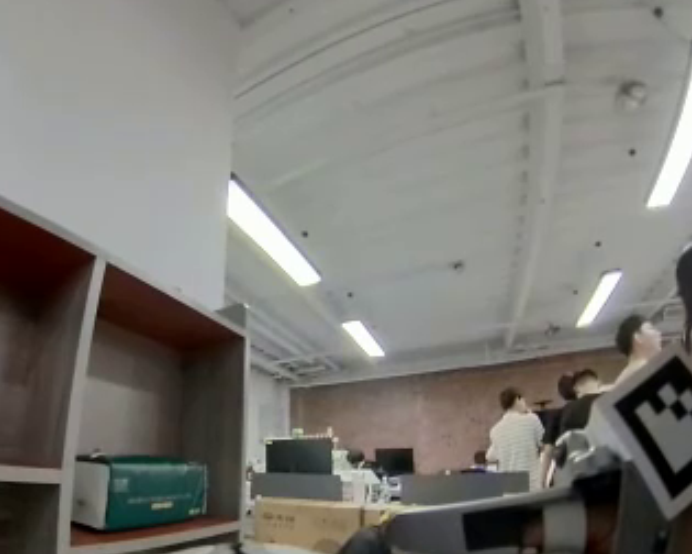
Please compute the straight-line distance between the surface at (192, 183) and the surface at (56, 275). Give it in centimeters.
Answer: 47.3 cm.
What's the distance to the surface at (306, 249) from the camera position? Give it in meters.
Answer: 3.050 m.
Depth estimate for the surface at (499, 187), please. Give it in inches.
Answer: 104.5 in.
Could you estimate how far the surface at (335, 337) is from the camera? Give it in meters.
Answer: 4.641 m.
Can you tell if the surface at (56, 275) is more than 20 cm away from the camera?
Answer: Yes.
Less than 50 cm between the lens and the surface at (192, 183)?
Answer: No.
